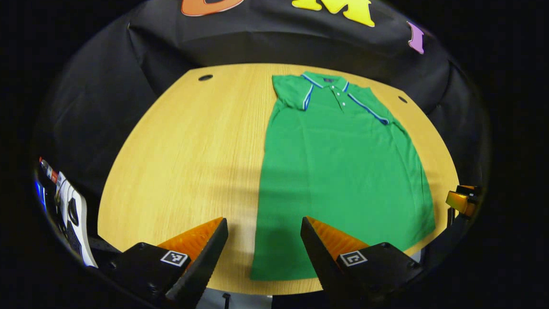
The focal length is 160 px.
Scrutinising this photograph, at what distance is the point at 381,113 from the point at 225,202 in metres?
0.453

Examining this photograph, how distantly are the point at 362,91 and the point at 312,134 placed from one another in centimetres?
33.5

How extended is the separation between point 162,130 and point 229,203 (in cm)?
25.1

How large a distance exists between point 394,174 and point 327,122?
0.190 m

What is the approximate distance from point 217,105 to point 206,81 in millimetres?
200

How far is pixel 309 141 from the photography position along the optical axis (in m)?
0.272

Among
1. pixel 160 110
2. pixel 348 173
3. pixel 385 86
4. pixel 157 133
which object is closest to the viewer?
pixel 348 173

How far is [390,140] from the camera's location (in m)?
0.285

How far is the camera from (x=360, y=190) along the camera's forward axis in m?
0.213

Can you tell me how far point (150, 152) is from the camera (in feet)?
0.774

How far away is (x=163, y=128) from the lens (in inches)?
11.00

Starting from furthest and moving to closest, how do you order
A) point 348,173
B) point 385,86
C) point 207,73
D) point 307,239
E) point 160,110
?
point 385,86, point 207,73, point 160,110, point 348,173, point 307,239

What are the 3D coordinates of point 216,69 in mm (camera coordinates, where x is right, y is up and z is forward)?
(-234, 405, 504)

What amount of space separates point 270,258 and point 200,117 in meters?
0.333

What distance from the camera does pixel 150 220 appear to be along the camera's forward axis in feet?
0.520

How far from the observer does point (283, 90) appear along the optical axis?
0.382m

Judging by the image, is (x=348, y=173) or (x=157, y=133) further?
(x=157, y=133)

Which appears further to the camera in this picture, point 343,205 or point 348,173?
point 348,173

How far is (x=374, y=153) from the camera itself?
0.854ft

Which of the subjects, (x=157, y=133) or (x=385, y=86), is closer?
(x=157, y=133)

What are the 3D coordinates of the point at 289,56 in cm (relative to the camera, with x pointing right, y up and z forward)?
(6.5, 45.7, 50.0)

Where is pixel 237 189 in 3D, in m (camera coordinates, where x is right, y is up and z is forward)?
(-0.054, -0.057, 0.212)

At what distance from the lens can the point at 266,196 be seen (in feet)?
0.677
